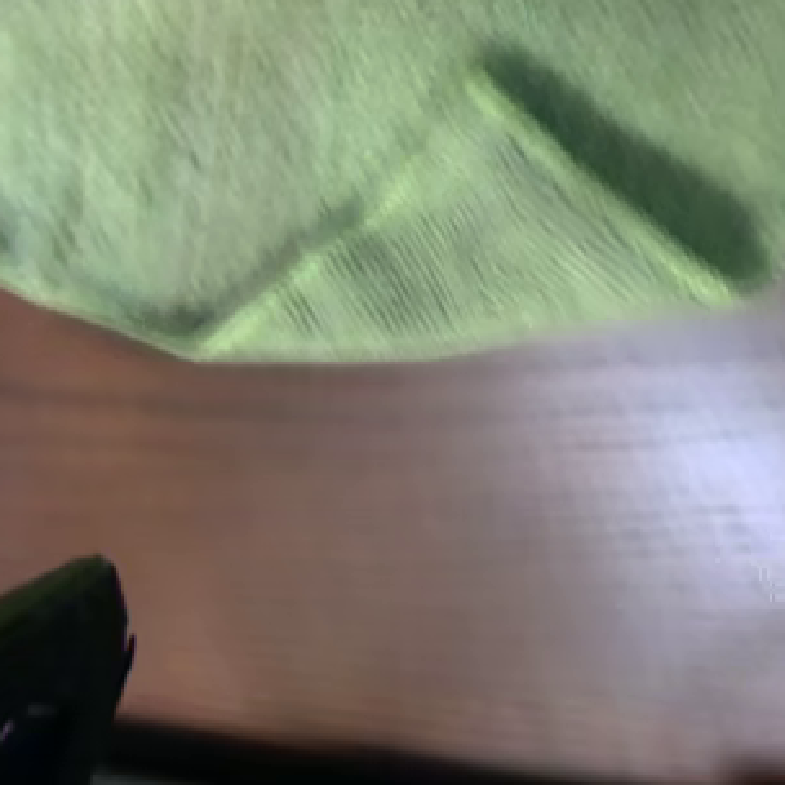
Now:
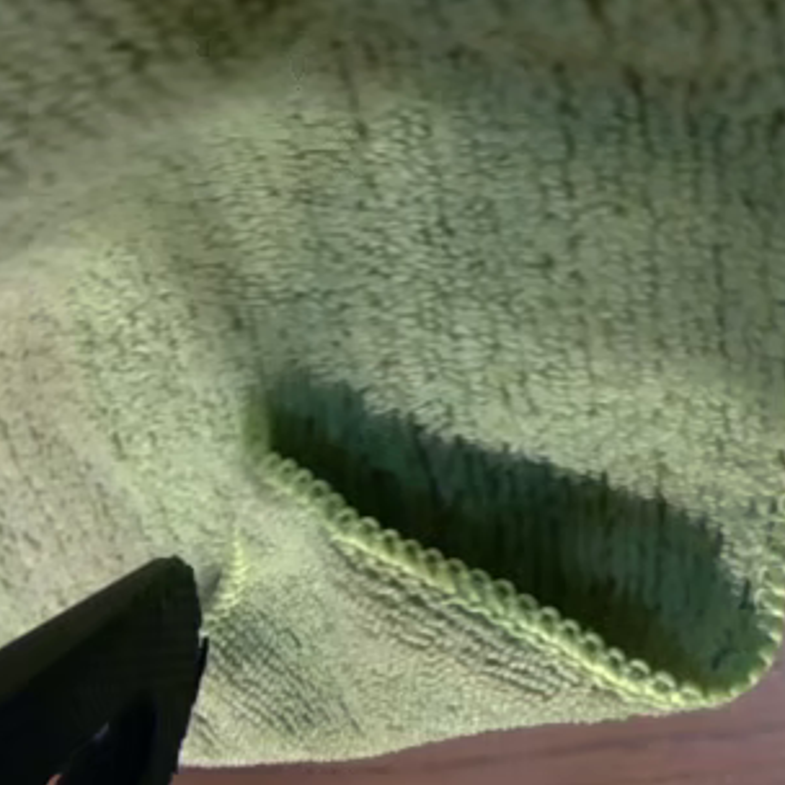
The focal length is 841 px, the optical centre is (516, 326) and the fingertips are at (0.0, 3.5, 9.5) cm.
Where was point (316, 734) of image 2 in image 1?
[408, 331]
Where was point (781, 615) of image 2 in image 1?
out of view
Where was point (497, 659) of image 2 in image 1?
[604, 250]
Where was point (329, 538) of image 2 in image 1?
[519, 151]
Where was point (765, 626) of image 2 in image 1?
[778, 263]
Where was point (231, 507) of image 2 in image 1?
[404, 155]
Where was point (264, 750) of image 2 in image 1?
[358, 339]
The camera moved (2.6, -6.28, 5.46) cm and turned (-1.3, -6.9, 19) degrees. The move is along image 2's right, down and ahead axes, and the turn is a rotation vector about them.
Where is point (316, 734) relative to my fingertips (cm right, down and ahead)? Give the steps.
Match in image 1: (408, 331)
Lens distortion: small
Without the rotation = (408, 331) rotated by (1.3, 6.9, -19) degrees = (512, 330)
Parallax in y = 330 - 734 = -404 px
Pixels from centre = 330 - 326 = 4 px
Depth = (focal length · move down - pixels from centre · move ahead) / parallax = (841 · (-6.28) - 4 · 5.46) / (-404) = (-5281.48 - 21.84) / (-404) = -5303.32 / (-404) = 13.1 cm
Right of the camera = (x - centre x) · depth / focal length = (316 - 516) · 13.1 / 841 = -3.1 cm
Down from the camera = (y - centre y) · depth / focal length = (734 - 326) · 13.1 / 841 = 6.4 cm
From the fingertips = (right, down, depth) - fingertips = (-3.1, 6.4, 13.1) - (0.0, 3.5, 9.5) = (-3.1, 2.9, 3.6) cm
Between the fingers? no
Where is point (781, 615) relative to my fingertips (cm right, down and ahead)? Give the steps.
Match in image 1: out of view, so can't triangulate
Depth by eye ≈ 9.1 cm
Right of the camera = (x - centre x) · depth / focal length = (781 - 516) · 9.1 / 841 = 2.9 cm
Down from the camera = (y - centre y) · depth / focal length = (615 - 326) · 9.1 / 841 = 3.1 cm
From the fingertips = (right, down, depth) - fingertips = (2.9, 3.1, 9.1) - (0.0, 3.5, 9.5) = (2.9, -0.4, -0.4) cm
Between the fingers? maybe
